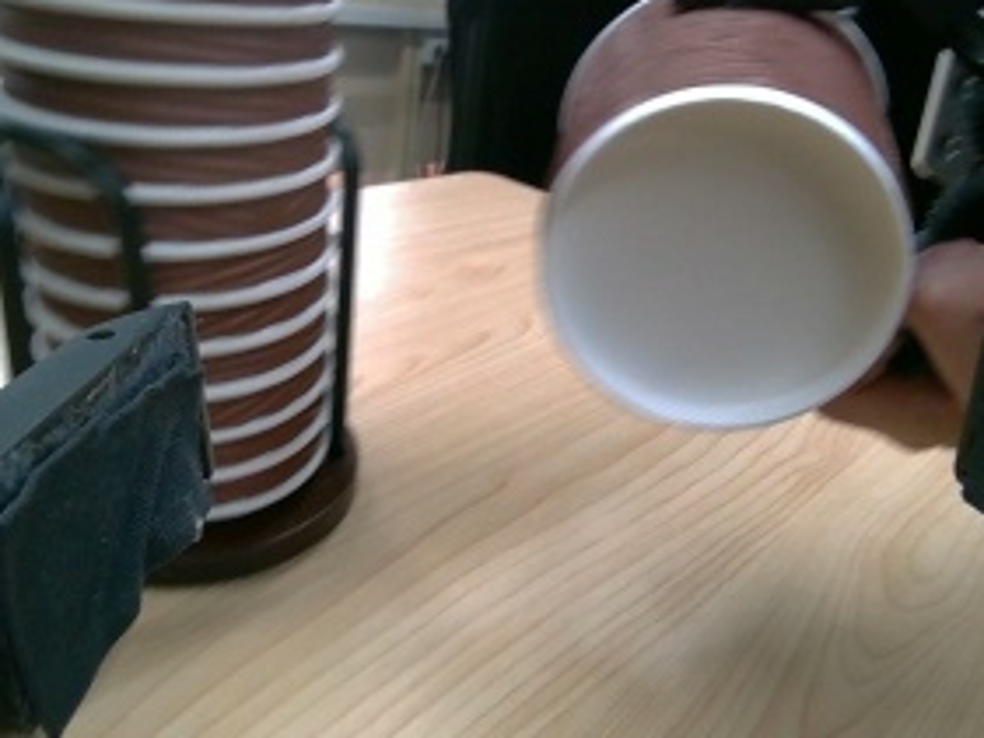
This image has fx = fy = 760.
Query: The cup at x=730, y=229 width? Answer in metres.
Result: 0.062
